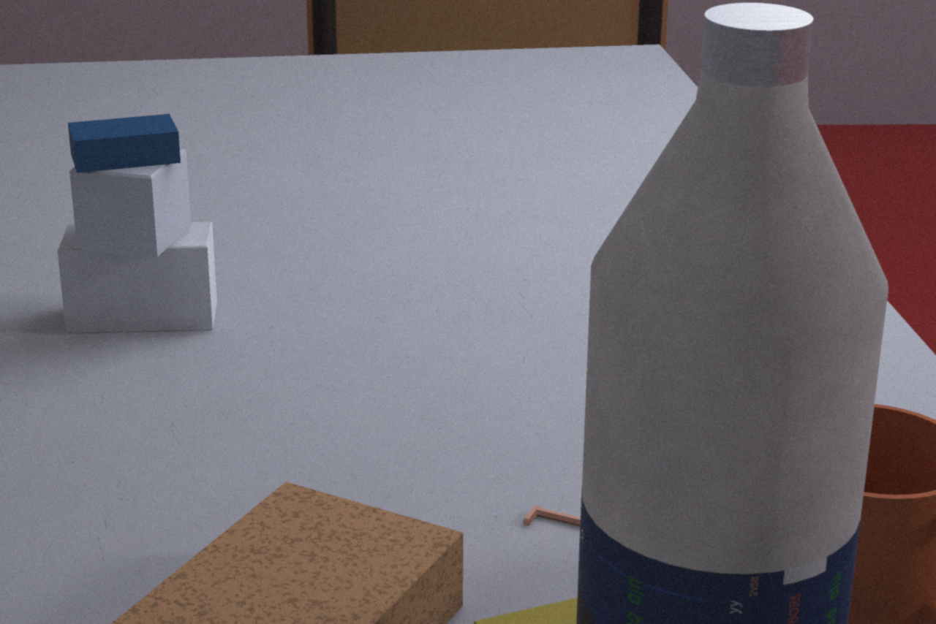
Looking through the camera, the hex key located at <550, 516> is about 81 centimetres away.
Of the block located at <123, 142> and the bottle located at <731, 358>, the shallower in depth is the bottle.
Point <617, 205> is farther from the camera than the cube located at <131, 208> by 25 centimetres.
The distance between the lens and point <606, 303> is 48 centimetres.
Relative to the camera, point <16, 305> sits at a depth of 103 centimetres.
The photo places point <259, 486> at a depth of 84 centimetres.
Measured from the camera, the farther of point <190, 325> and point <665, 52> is point <665, 52>.
